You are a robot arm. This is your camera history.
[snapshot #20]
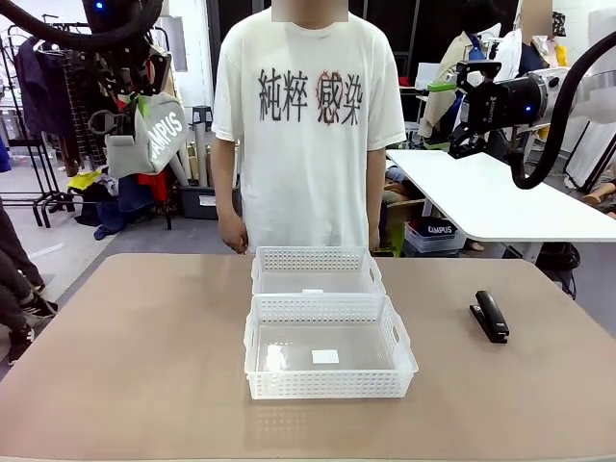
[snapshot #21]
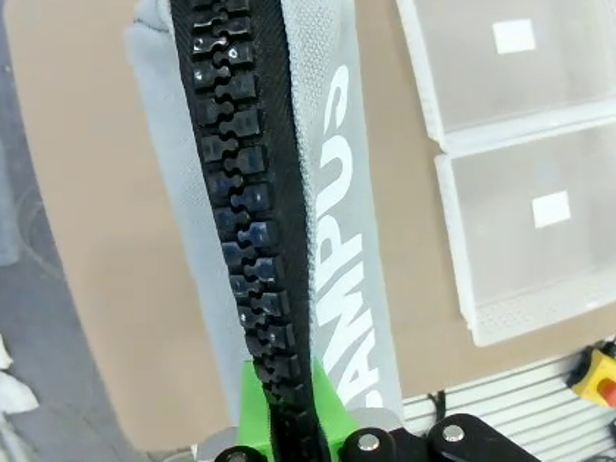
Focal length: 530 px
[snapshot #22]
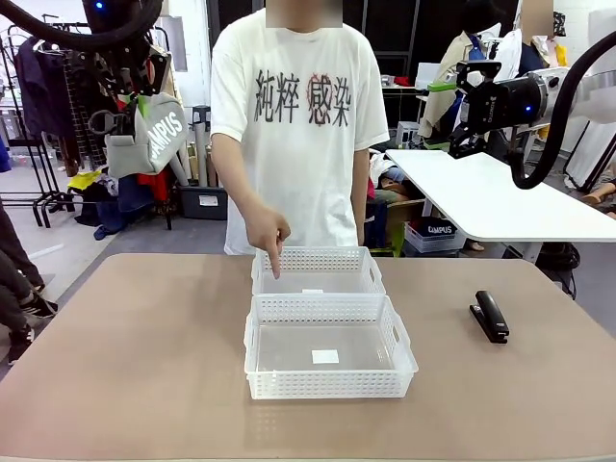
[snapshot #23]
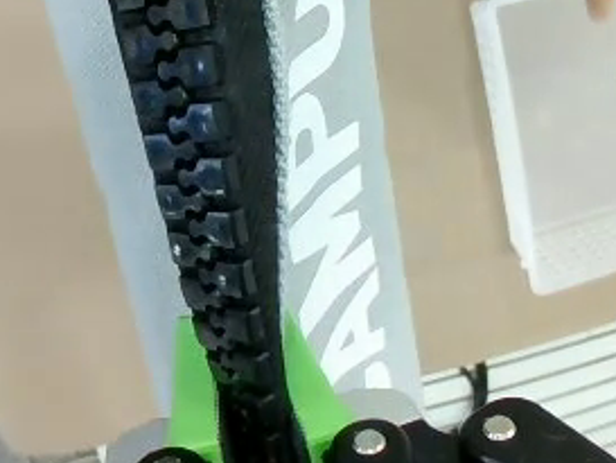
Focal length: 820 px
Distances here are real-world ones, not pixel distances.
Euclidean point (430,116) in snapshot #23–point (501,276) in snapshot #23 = 6 in.
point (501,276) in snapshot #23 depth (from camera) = 25 in.
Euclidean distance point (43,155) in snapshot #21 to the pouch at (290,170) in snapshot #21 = 21 in.
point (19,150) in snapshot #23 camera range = 22 in.
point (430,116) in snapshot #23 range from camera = 23 in.
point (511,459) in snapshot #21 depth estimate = 4 in.
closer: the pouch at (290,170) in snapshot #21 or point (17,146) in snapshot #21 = The pouch at (290,170) in snapshot #21.
